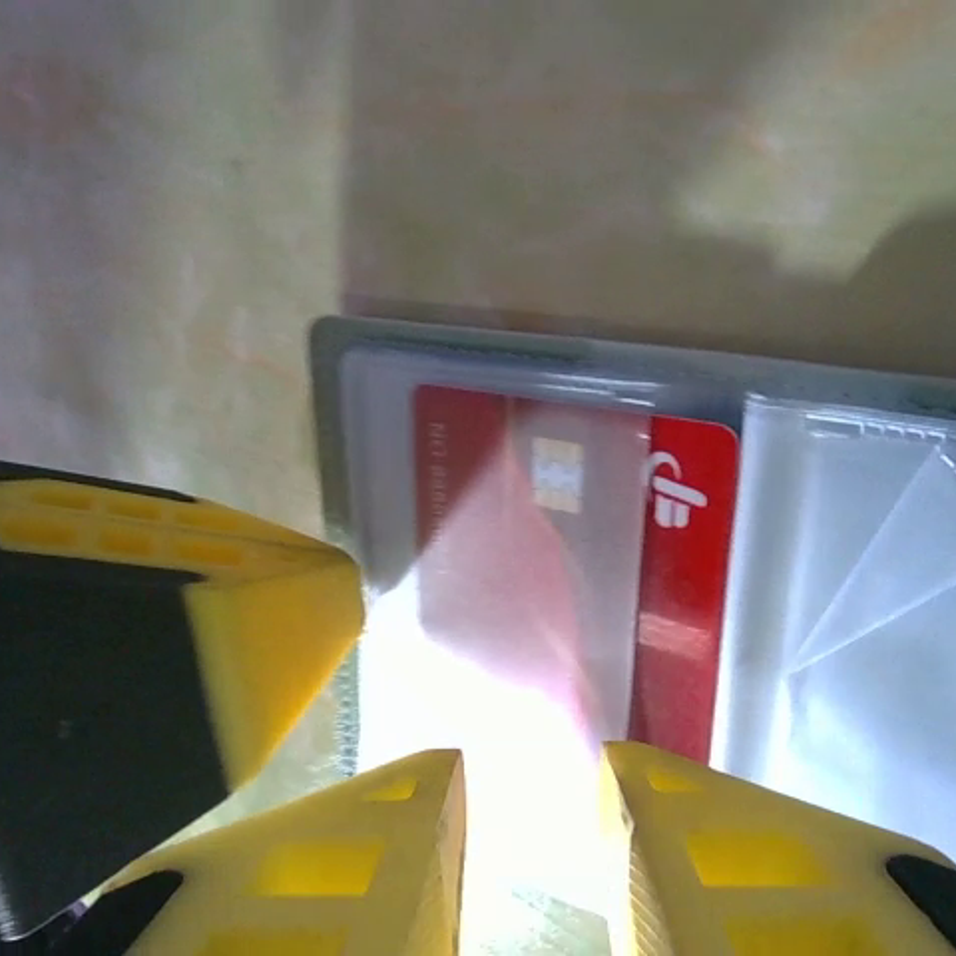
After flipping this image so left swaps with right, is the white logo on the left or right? Left
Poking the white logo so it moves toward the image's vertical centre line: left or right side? Right
